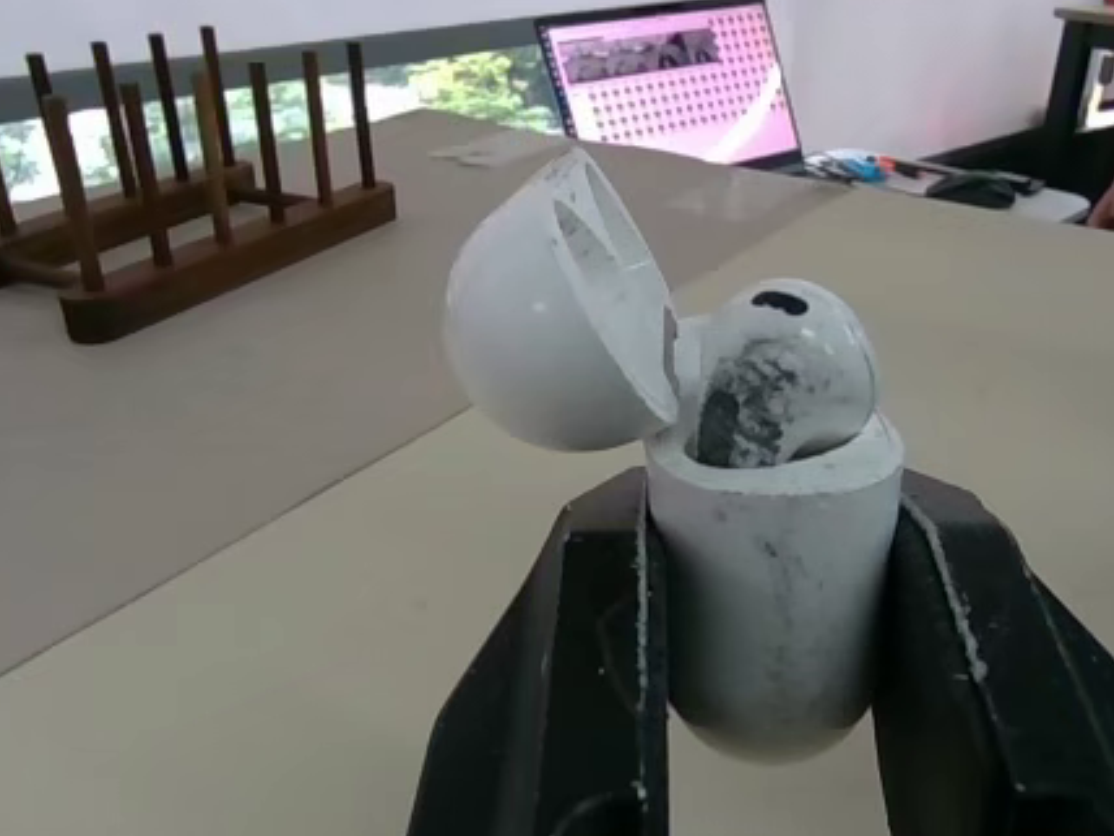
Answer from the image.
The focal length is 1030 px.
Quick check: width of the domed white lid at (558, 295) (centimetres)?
About 1.8 cm.

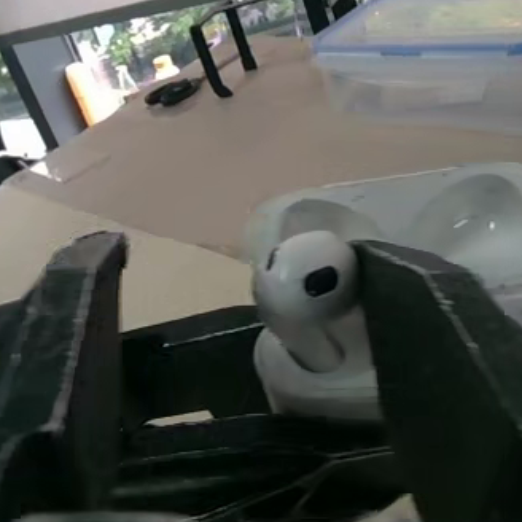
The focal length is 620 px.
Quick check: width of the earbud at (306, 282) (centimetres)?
About 1.5 cm.

